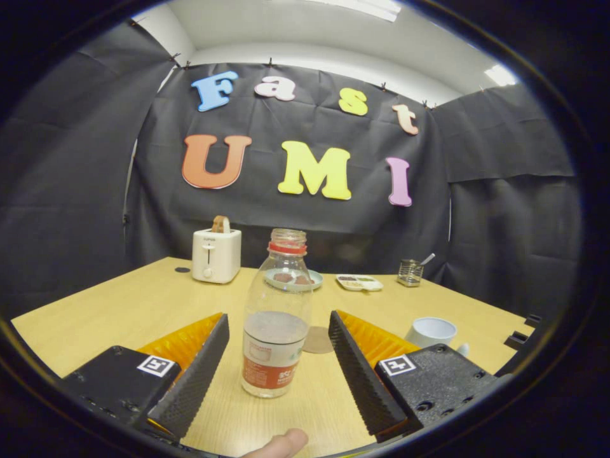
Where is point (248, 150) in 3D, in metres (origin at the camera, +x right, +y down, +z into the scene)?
(-0.245, -0.415, 0.865)

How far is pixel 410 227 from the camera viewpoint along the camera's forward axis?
107.1cm

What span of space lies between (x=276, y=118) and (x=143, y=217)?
840 mm

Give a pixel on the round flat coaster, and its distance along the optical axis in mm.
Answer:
[318,340], 308 mm

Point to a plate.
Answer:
(310, 278)

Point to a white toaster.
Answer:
[215,255]

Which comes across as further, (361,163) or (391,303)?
(361,163)

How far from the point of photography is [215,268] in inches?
20.95

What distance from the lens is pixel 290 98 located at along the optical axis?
0.93m

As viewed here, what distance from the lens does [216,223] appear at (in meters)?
0.63

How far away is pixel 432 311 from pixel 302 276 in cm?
51.4

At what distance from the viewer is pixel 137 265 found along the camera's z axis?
2.364ft

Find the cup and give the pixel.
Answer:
(431, 333)

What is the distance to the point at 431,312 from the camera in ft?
1.46

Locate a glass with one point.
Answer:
(410,273)

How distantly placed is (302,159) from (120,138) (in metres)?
0.88

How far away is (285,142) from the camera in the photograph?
91.2 centimetres

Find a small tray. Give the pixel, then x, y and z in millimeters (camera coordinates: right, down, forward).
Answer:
[359, 282], at (190, 207, 677)

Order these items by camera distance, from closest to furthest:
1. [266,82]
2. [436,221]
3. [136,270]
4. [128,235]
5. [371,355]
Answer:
[371,355], [136,270], [128,235], [266,82], [436,221]

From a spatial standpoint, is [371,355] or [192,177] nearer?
[371,355]

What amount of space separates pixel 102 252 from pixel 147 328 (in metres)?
0.66

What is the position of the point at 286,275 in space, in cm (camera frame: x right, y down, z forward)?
(-1.4, 4.0, 15.4)

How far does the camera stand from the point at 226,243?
54.4 centimetres
